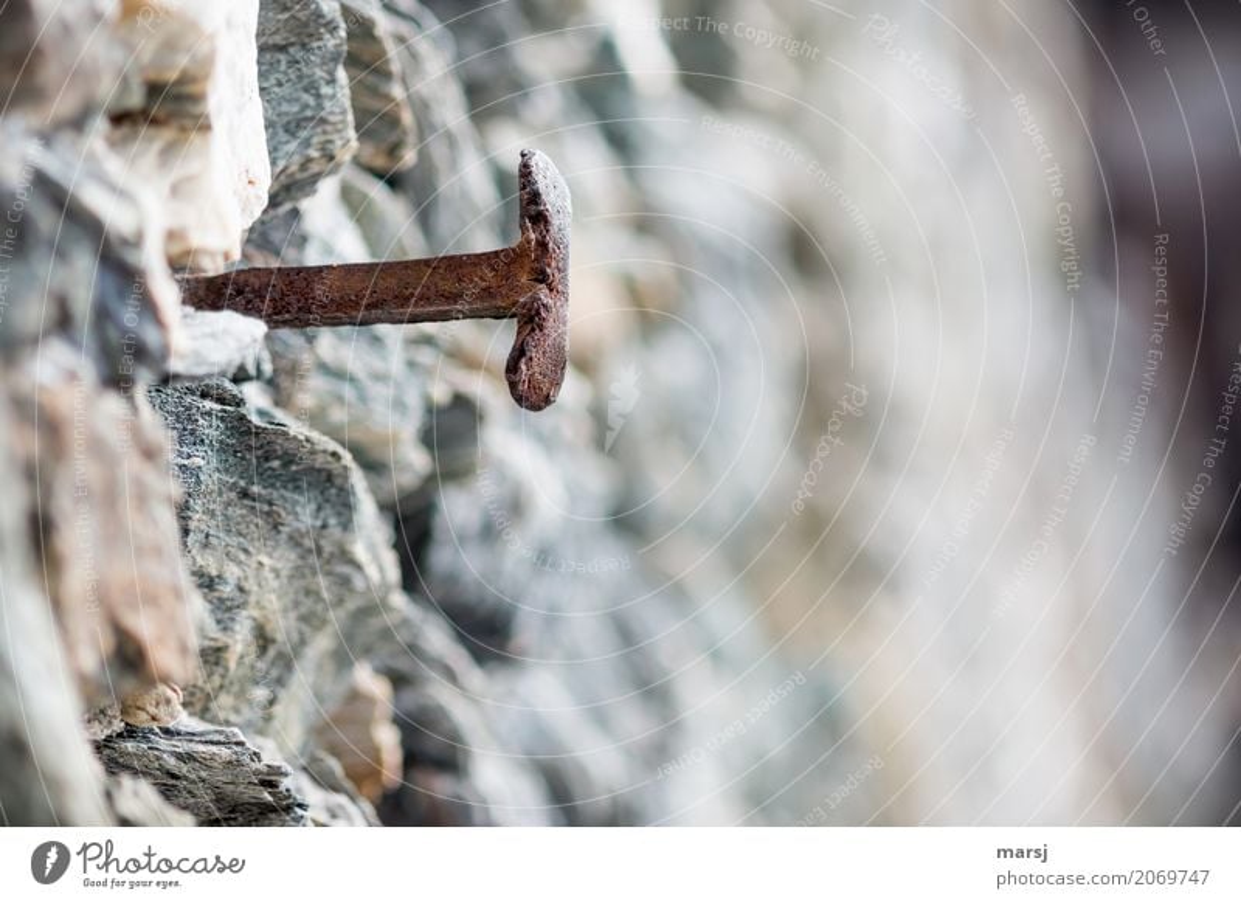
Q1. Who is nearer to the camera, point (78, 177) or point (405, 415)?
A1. point (78, 177)

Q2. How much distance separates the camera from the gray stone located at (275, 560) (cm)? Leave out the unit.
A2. 49.1

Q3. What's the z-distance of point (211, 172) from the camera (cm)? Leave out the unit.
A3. 45.9

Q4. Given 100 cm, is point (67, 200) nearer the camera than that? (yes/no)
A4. yes

